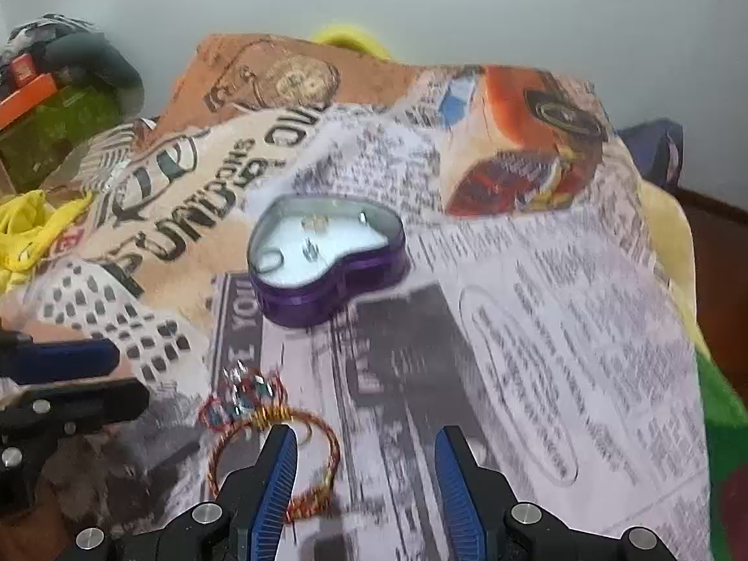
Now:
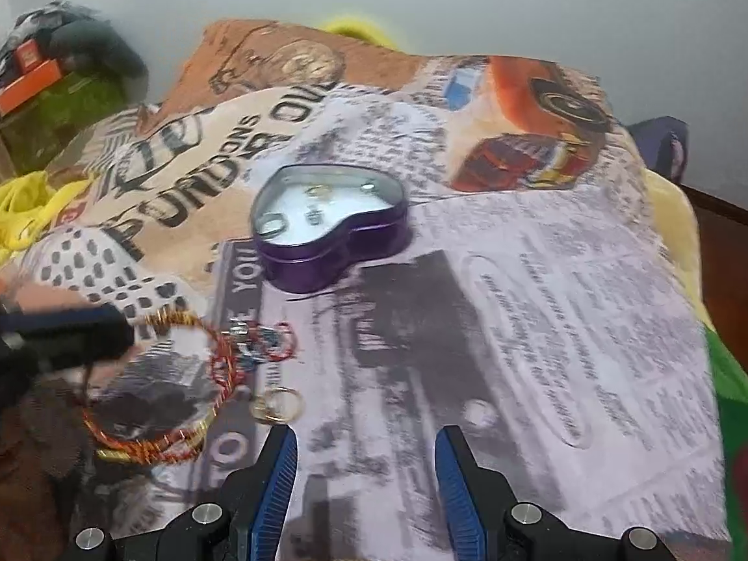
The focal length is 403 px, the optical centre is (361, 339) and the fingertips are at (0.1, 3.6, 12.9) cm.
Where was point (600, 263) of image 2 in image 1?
[594, 291]
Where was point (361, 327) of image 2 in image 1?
[358, 367]
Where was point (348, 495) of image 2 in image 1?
[347, 534]
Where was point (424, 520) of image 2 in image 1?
[419, 557]
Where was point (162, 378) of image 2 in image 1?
[168, 421]
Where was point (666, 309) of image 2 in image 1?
[659, 335]
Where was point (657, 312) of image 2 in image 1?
[650, 339]
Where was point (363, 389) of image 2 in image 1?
[361, 431]
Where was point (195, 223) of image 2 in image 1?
[193, 256]
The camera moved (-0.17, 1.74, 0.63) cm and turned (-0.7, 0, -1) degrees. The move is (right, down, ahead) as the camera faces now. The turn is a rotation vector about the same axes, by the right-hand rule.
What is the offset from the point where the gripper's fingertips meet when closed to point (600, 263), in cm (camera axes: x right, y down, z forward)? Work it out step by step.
In image 1: (594, 291)
Lens distortion: too large to triangulate
Depth ≈ 22.4 cm
Right of the camera ≈ 15.5 cm
Down from the camera ≈ -4.9 cm
From the fingertips = (right, down, depth) - fingertips = (15.5, -4.9, 22.4) - (0.1, 3.6, 12.9) = (15.4, -8.5, 9.5) cm
Would the fingertips close on that exact spot? no
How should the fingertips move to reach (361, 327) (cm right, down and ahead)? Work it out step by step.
In image 1: (358, 367)
Lens distortion: small
Corrected for the turn = (358, 367) rotated by (0.7, 0, 1) degrees = (358, 362)
Parallax in y = 362 - 327 = 35 px
Pixels from centre = 362 - 339 = 23 px
Depth = (focal length · move down - pixels from centre · move ahead) / parallax = (403 · 1.74 - 23 · 0.63) / 35 = (701.22 - 14.49) / 35 = 686.73 / 35 = 19.6 cm
Right of the camera = (x - centre x) · depth / focal length = (361 - 361) · 19.6 / 403 = 0.0 cm
Down from the camera = (y - centre y) · depth / focal length = (327 - 339) · 19.6 / 403 = -0.6 cm
From the fingertips = (right, down, depth) - fingertips = (0.0, -0.6, 19.6) - (0.1, 3.6, 12.9) = (-0.1, -4.2, 6.7) cm
Would the fingertips close on that exact spot? no
